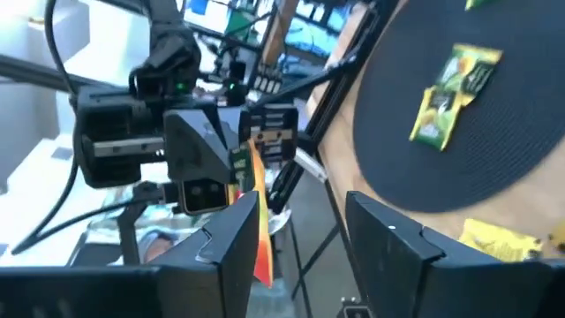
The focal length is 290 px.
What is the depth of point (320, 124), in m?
0.716
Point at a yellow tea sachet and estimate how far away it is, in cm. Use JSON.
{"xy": [440, 106], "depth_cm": 38.8}
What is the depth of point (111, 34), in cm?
373.3
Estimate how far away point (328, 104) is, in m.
0.695
